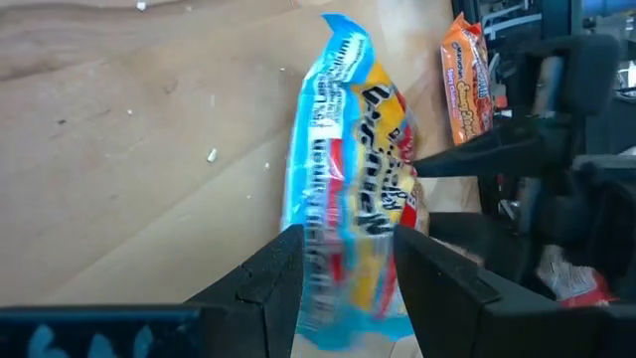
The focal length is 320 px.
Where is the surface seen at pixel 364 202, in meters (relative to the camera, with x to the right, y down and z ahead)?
(0.017, 0.008, 0.125)

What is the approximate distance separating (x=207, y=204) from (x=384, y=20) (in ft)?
0.617

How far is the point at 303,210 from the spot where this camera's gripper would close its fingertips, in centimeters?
2.0

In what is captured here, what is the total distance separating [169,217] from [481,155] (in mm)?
164

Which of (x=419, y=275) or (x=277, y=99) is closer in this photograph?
(x=419, y=275)

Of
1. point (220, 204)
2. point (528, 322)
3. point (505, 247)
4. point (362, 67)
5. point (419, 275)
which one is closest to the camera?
point (528, 322)

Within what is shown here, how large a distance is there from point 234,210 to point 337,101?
0.186 feet

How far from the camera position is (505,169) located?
181 millimetres

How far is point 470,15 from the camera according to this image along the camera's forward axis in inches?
14.73

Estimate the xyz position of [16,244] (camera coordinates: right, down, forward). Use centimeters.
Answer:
(-6.5, 1.3, 6.8)

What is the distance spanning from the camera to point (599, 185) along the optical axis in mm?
169

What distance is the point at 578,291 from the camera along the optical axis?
0.307m

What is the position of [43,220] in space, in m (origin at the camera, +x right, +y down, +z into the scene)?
(-0.062, 0.008, 0.071)

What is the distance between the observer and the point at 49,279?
0.236ft

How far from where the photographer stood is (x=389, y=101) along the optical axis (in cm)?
14.4

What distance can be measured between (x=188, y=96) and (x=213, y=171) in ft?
0.082

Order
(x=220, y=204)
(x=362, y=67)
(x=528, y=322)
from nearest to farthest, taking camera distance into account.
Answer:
(x=528, y=322), (x=220, y=204), (x=362, y=67)

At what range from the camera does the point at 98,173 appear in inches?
3.17

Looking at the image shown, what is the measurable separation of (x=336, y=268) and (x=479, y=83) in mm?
276

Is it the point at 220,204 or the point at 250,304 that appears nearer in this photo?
the point at 250,304

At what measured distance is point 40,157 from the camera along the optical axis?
0.071m

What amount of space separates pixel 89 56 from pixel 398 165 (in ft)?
0.379

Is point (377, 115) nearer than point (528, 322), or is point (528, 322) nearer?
point (528, 322)

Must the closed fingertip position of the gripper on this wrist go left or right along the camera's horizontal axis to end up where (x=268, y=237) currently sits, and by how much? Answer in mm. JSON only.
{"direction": "left", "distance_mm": 31}

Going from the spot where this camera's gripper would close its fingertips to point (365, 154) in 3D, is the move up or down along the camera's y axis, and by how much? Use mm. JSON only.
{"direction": "up", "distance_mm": 30}

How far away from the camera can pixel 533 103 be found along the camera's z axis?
0.652ft

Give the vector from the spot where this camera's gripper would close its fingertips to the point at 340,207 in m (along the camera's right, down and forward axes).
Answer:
(-0.003, -0.010, 0.009)
